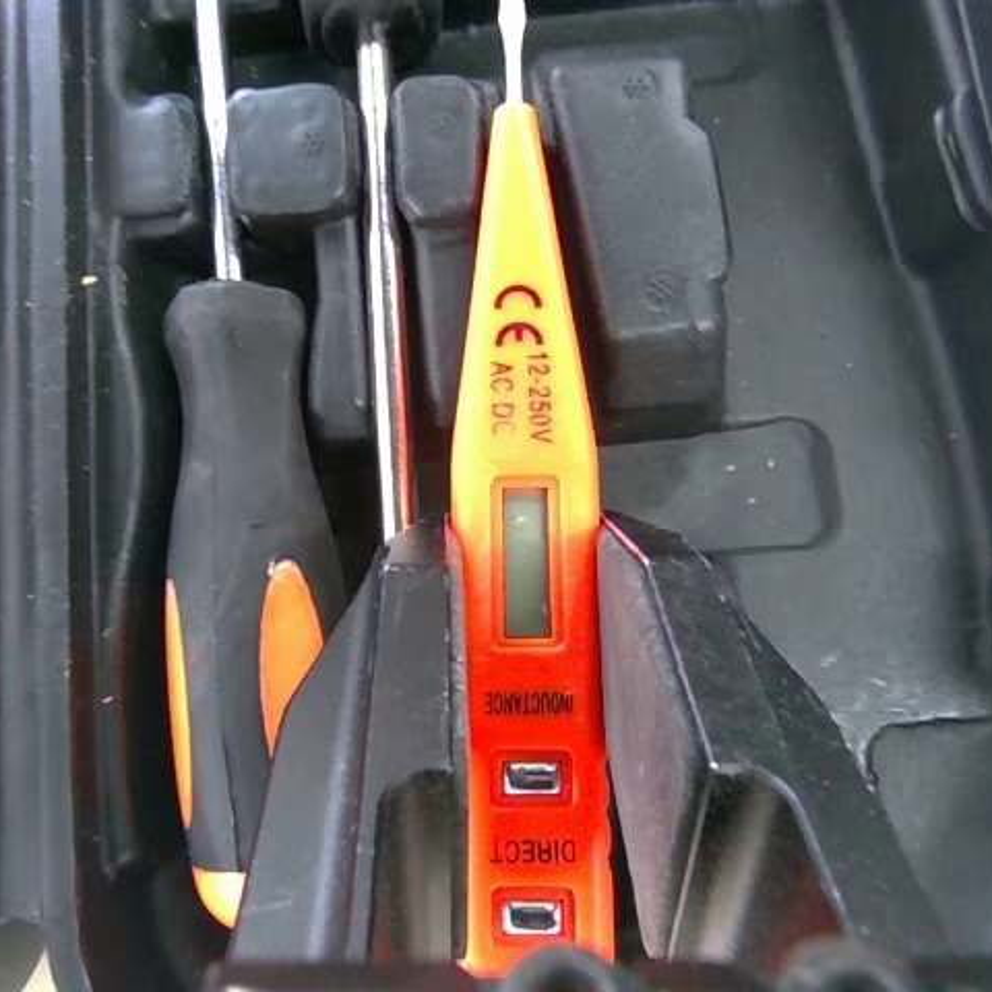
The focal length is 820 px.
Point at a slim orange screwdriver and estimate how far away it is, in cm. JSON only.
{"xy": [523, 445], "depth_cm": 9.4}
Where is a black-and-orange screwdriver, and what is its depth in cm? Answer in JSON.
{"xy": [257, 594], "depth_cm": 9.9}
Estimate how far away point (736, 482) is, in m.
0.117
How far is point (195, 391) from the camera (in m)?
0.107
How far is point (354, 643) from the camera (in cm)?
7.3
